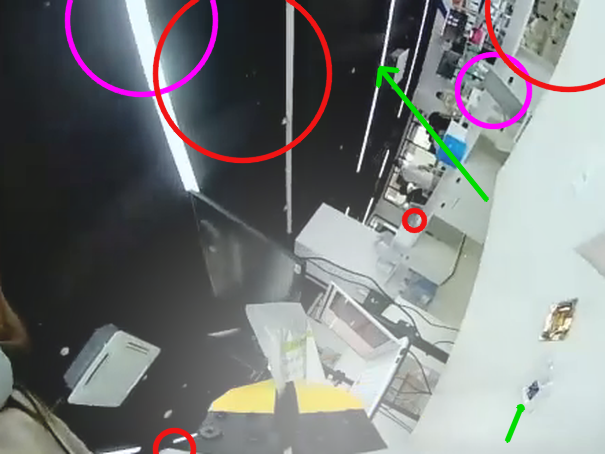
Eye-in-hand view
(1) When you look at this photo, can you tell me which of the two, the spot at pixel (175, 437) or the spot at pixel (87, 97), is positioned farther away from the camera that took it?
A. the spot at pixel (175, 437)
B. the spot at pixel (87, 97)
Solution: A. the spot at pixel (175, 437)
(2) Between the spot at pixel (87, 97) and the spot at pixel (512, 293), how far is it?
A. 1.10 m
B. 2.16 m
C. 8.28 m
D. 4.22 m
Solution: B. 2.16 m
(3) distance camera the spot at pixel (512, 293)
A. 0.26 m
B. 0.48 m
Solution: B. 0.48 m
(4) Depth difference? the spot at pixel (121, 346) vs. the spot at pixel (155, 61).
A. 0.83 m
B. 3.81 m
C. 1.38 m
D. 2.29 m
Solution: A. 0.83 m
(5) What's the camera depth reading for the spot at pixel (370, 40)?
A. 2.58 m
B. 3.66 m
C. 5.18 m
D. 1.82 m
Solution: B. 3.66 m
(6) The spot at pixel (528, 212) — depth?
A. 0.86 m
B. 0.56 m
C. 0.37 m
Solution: B. 0.56 m
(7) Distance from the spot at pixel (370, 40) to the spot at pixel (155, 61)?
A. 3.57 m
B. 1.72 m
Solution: A. 3.57 m
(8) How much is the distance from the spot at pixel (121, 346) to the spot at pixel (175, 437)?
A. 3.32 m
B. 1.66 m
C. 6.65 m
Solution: A. 3.32 m
